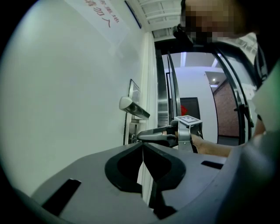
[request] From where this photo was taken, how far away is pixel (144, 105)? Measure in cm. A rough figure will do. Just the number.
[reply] 28
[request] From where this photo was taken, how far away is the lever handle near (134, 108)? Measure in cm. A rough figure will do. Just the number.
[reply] 10
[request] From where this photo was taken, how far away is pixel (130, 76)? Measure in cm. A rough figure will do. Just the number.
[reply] 22
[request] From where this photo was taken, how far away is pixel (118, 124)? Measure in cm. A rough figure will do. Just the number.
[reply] 17
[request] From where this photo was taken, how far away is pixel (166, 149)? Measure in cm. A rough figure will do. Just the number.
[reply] 8
